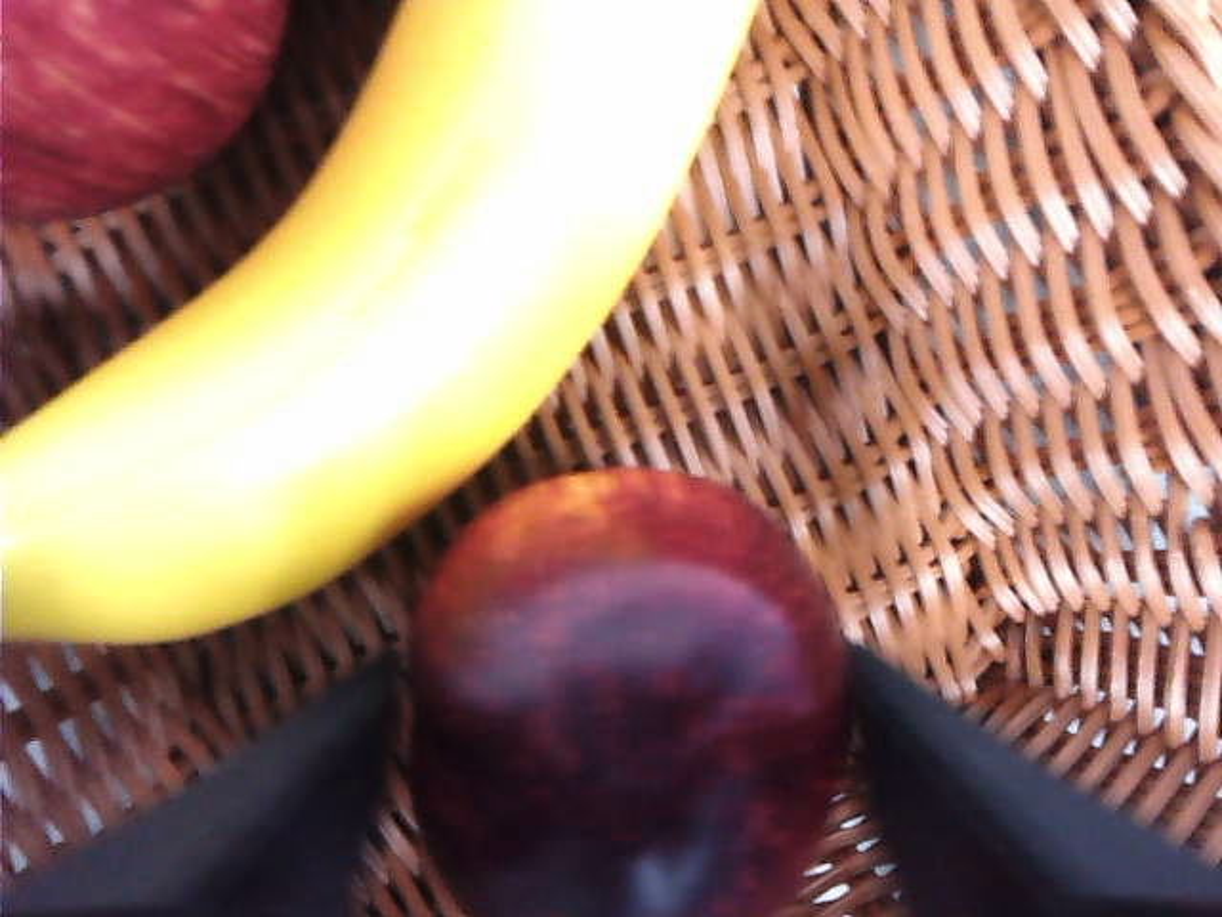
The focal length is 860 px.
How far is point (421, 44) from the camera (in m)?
0.104
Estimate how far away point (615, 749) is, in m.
0.090
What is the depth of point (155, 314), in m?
0.139
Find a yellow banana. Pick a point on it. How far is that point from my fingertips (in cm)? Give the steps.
Where the fingertips would meet: at (632, 668), depth ≈ 12.3 cm
Yellow banana: at (384, 344), depth ≈ 10.0 cm
Ahead = object depth - fingertip depth = 10.0 - 12.3 = -2.3 cm
Right of the fingertips ≈ -2.9 cm
Down from the fingertips ≈ -4.3 cm
Straight-line distance = sqrt(ahead^2 + right^2 + down^2) = sqrt((-2.3)^2 + (-2.9)^2 + (-4.3)^2) = 5.7 cm
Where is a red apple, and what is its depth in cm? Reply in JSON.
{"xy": [115, 79], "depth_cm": 9.3}
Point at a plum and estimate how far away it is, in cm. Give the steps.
Pixel: (631, 690)
Edges: (413, 692), (844, 692)
Size in the image = 844 - 413 = 431 px
Actual size ≈ 4.9 cm
Depth = focal length * actual size / size in the image = 860 * 4.9 / 431 = 9.8 cm
